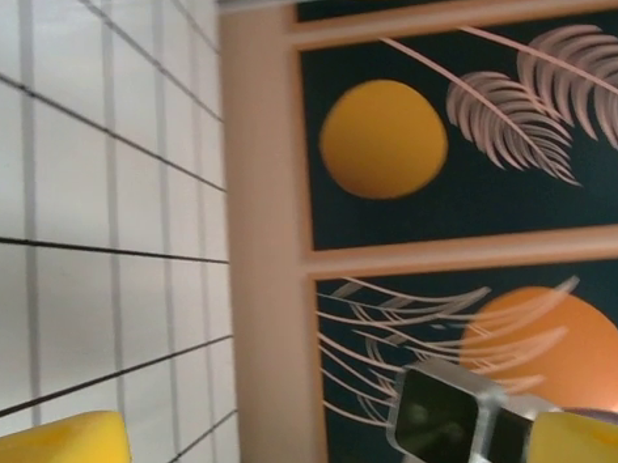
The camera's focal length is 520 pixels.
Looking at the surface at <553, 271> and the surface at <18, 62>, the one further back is the surface at <553, 271>.
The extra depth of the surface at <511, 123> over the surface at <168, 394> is 22.4 centimeters.
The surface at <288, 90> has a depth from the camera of 78.9 centimeters.
